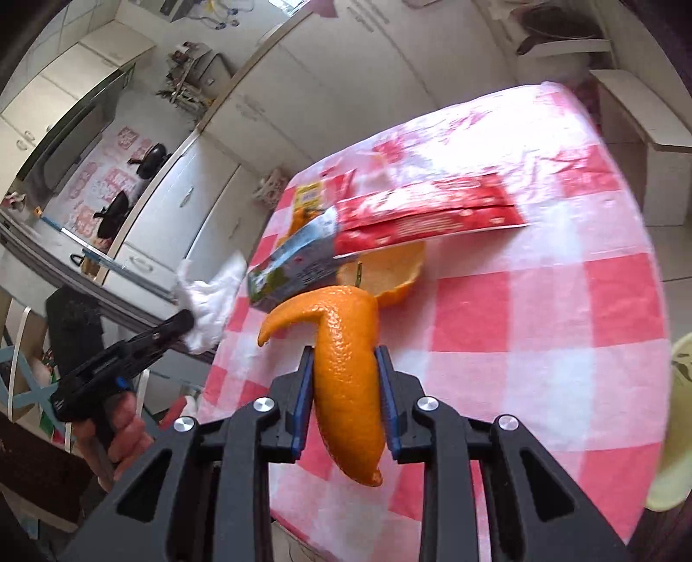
> How far does point <290, 232> lie from the point of view of this shot (cm)?
30.3 cm.
> How far does point <272, 106> lie from the point of view of this shot (cm)?
103.3 cm.
> camera to point <405, 171> distance pls
Use cm.
26.8 cm.
